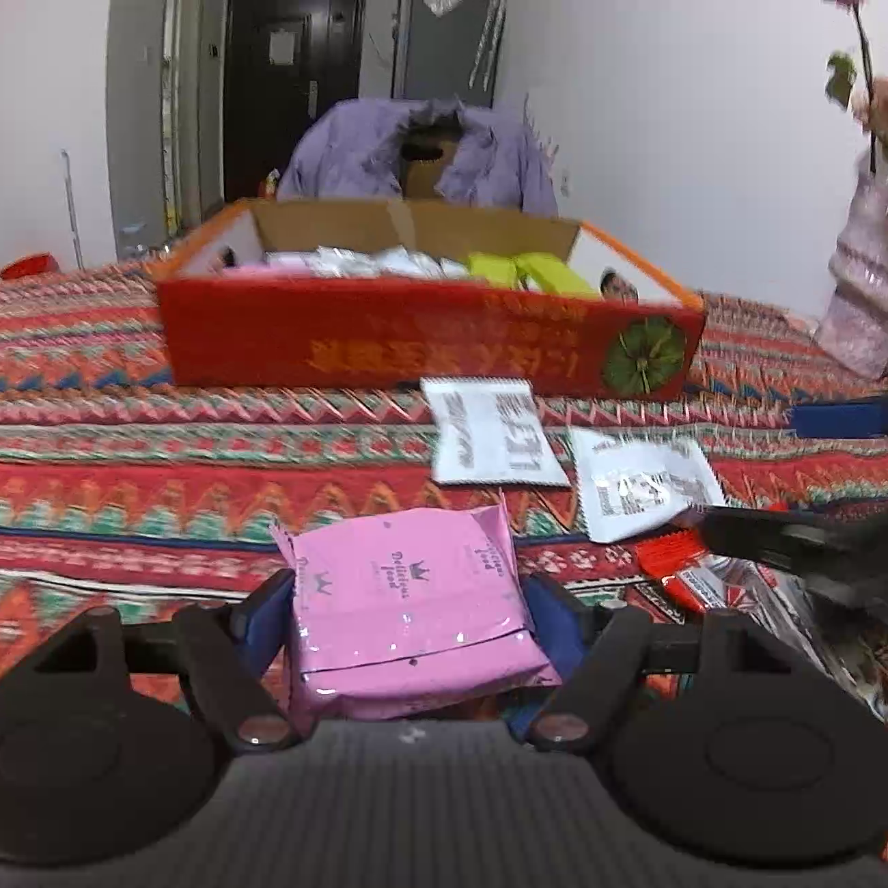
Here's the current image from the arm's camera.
If someone viewed this photo upside down, would the pink snack packet seen at column 410, row 608 look lower than the purple jacket seen at column 349, row 155 to them?
No.

Would a stick that only spans the distance from the camera to the pink snack packet seen at column 410, row 608 be long enough to touch the purple jacket seen at column 349, row 155 from the camera?
No.

Sorting the pink snack packet seen at column 410, row 608 and the purple jacket seen at column 349, row 155 by pixel row counted from the top, smallest first, which ends up first in the list: the purple jacket seen at column 349, row 155 or the pink snack packet seen at column 410, row 608?
The purple jacket.

A robot reported the purple jacket seen at column 349, row 155 as the less distant object compared with the pink snack packet seen at column 410, row 608. Was that report accurate?
No.

